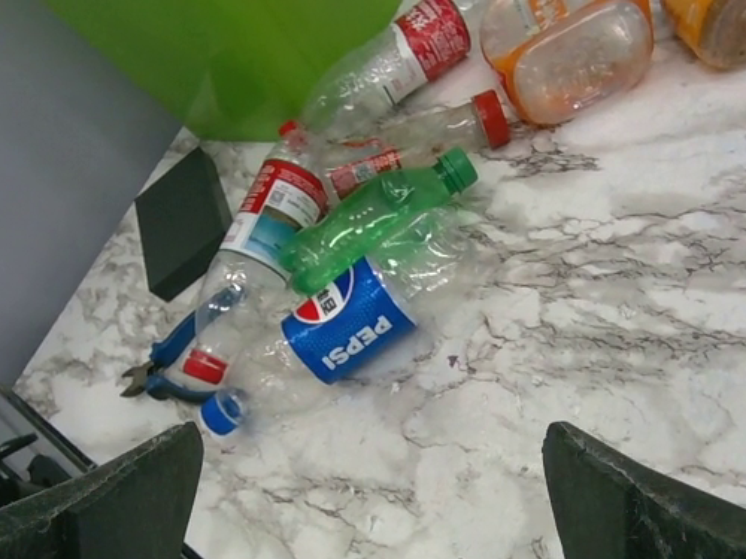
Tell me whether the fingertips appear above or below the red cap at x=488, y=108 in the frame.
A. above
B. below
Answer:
B
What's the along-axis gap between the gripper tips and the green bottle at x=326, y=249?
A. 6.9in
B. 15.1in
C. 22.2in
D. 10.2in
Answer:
D
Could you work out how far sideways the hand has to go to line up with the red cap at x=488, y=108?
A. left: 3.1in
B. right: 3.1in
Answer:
B
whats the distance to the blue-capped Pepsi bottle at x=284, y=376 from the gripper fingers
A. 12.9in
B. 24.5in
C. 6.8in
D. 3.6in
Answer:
A
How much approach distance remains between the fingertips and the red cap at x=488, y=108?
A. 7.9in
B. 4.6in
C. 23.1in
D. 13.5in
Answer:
D
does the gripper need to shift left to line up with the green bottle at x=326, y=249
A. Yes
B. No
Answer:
A
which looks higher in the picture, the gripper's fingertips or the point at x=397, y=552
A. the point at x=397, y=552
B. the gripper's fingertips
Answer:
B
